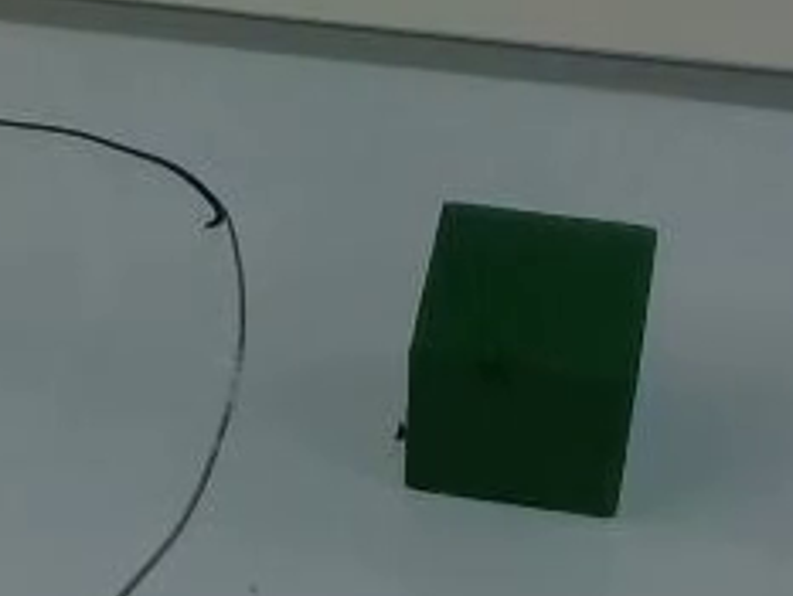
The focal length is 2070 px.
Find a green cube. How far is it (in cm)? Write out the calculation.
Location: (529, 335)
Edge pixels: (504, 502), (545, 216)
Apparent size = √((545 − 504)² + (502 − 216)²) = 289 px
Actual size ≈ 6.6 cm
Distance = focal length × actual size ÷ apparent size = 2070 × 6.6 ÷ 289 = 47.3 cm
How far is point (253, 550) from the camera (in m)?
0.476
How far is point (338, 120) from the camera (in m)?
0.575
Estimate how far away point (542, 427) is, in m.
0.458
